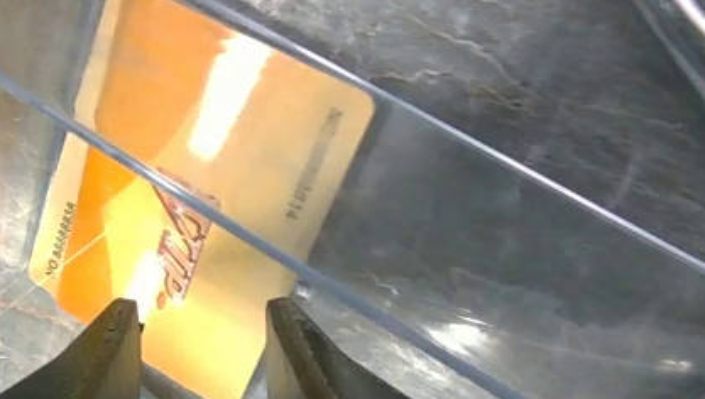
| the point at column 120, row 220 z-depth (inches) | 6.5 |
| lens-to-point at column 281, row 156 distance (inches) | 5.8 |
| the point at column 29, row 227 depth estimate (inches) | 7.0 |
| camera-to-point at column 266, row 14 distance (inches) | 5.5 |
